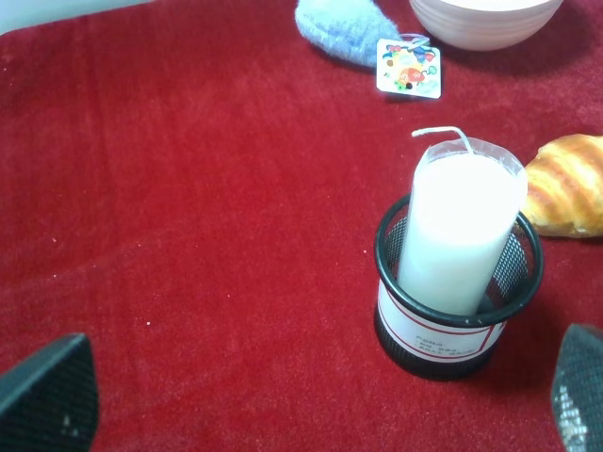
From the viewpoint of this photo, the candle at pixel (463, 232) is 25.8 centimeters away.
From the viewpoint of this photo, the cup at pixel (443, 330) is 30.1 centimeters away.
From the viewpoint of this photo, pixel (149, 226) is 44.4 centimeters away.
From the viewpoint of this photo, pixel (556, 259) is 41.0 centimeters away.
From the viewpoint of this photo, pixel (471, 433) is 34.8 centimeters away.
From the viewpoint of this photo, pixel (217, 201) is 45.5 centimeters away.
